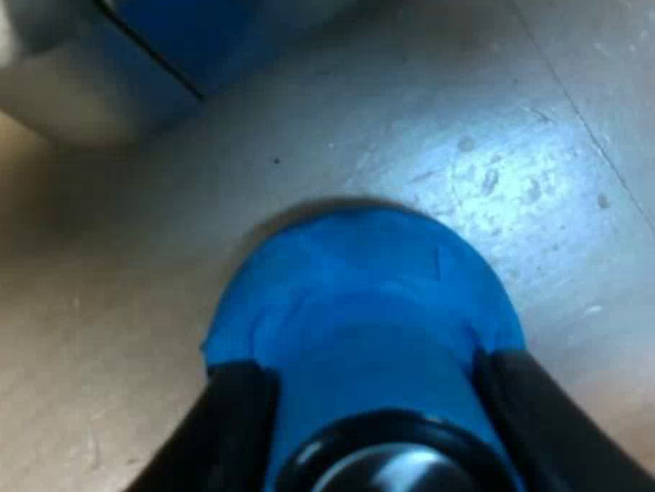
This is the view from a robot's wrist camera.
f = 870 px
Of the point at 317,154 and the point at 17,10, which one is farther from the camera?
the point at 317,154
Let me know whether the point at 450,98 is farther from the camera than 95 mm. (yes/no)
yes
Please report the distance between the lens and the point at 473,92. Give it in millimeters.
143 mm
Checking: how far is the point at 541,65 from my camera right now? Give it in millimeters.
142 mm
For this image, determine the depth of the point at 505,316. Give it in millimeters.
135 mm
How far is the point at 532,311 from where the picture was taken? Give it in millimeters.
148 mm
